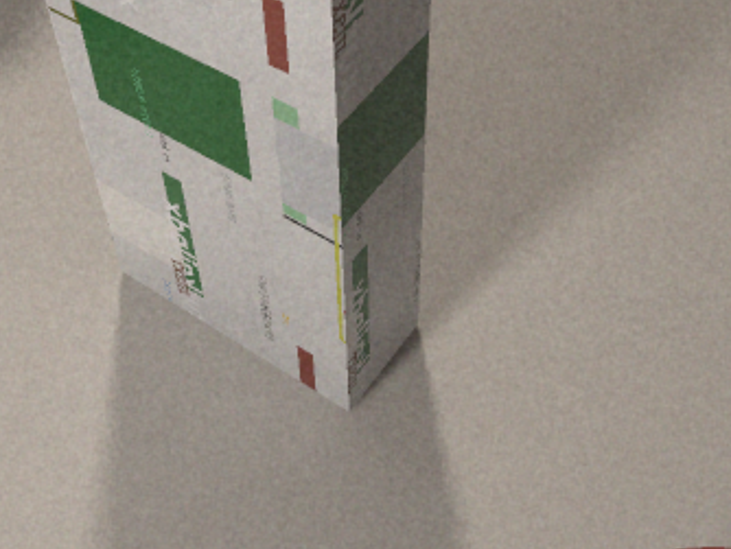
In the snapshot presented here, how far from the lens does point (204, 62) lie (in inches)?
10.36

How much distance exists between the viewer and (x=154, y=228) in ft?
1.124

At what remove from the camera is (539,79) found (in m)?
0.432

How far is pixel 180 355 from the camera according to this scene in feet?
1.190
